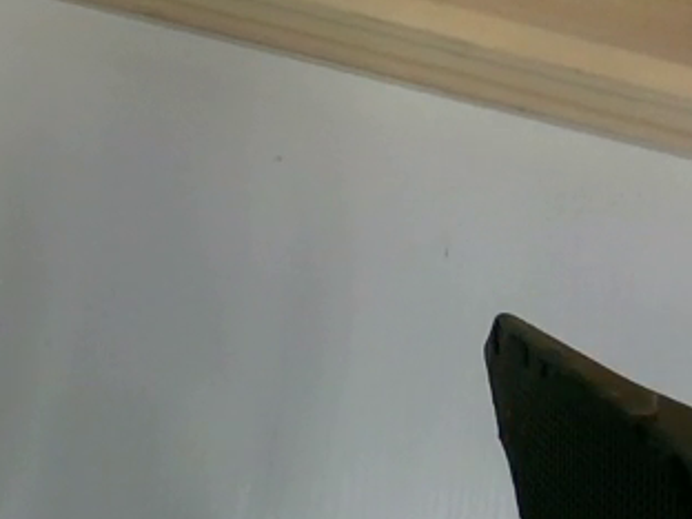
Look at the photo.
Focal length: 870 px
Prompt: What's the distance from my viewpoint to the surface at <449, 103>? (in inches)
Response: 16.4in

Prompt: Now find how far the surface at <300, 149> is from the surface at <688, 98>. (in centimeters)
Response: 16.7cm

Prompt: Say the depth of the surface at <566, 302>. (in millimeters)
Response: 409mm

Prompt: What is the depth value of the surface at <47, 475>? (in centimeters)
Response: 34.0cm

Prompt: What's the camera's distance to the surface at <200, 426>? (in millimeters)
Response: 359mm

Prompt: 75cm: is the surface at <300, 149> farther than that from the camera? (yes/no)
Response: No

